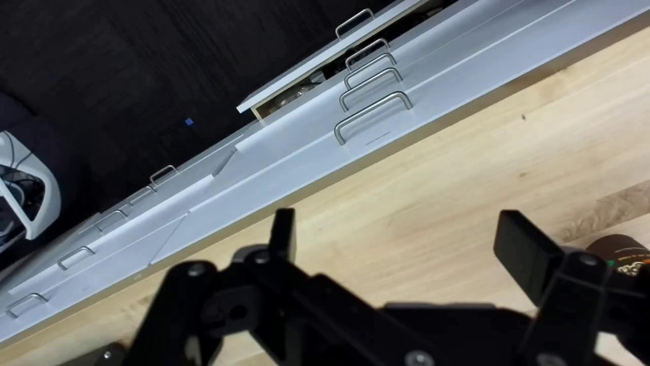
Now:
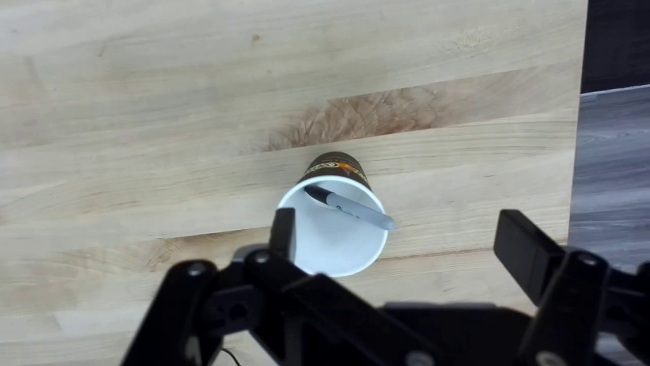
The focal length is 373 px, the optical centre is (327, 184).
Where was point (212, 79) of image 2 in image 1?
[485, 215]
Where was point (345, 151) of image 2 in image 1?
[619, 232]
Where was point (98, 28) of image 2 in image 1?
[386, 208]
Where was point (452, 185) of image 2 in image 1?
out of view
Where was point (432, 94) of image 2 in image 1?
out of view
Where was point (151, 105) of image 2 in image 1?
[434, 246]
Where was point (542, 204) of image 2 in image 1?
out of view
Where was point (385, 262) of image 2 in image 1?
out of view
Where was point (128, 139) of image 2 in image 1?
[417, 274]
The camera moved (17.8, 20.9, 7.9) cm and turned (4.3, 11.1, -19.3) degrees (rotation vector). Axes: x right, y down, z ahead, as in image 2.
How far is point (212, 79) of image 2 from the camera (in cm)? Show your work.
Same point in image 1: (485, 215)
Lens distortion: small
Without the rotation = (485, 215) rotated by (-4.3, -11.1, 19.3) degrees = (386, 277)
Parallax in y = 277 - 79 = 198 px
Pixels from centre = 277 - 184 = 93 px
Depth = (focal length × move down - pixels from centre × move ahead) / parallax = (373 × 20.9 - 93 × 7.9) / 198 = (7795.7 - 734.7) / 198 = 7061 / 198 = 35.7 cm
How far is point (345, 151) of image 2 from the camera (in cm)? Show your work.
Same point in image 1: (619, 232)
Lens distortion: small
Without the rotation = (619, 232) rotated by (-4.3, -11.1, 19.3) degrees = (490, 328)
Parallax in y = 328 - 151 = 177 px
Pixels from centre = 328 - 184 = 144 px
Depth = (focal length × move down - pixels from centre × move ahead) / parallax = (373 × 20.9 - 144 × 7.9) / 177 = (7795.7 - 1137.6) / 177 = 6658.1 / 177 = 37.6 cm
